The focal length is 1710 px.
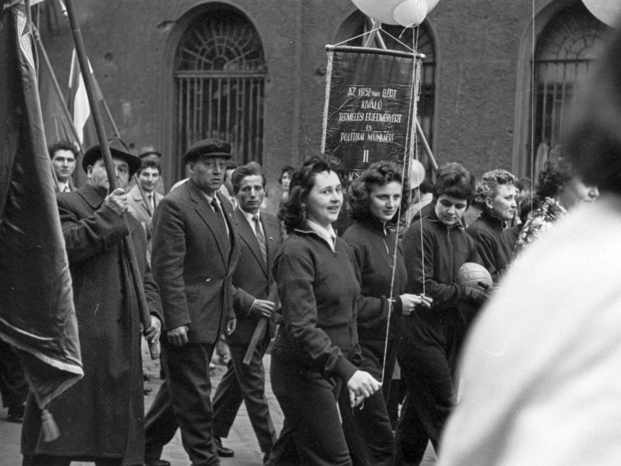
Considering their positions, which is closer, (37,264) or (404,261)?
(37,264)

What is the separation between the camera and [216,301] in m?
10.3

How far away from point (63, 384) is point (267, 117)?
52.9ft

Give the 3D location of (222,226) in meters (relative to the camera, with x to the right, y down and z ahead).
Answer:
(-0.54, -0.04, 10.54)

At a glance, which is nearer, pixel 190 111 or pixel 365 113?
pixel 365 113

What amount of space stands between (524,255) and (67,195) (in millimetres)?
6952

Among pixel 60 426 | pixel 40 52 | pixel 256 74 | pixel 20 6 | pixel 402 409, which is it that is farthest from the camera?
pixel 256 74

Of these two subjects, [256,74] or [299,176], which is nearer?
[299,176]

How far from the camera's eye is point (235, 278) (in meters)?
11.9

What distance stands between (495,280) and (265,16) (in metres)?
10.9

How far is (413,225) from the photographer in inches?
414

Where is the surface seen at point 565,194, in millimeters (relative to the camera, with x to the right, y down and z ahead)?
(1173, -175, 7854)

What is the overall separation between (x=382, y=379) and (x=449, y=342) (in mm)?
811

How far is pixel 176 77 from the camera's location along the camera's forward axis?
2272cm

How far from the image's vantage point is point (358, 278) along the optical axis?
30.1 ft

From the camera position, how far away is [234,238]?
10698 mm

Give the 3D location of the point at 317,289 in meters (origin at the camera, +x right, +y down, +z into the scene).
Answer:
(0.04, 0.28, 8.43)

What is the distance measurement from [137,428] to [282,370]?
0.91 metres

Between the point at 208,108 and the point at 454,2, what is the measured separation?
13.0 ft

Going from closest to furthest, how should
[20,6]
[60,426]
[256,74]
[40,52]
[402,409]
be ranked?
[20,6] < [60,426] < [402,409] < [40,52] < [256,74]

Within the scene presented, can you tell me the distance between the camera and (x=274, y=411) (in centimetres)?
1343

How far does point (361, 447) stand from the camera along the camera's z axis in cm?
930

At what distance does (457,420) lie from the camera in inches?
78.8
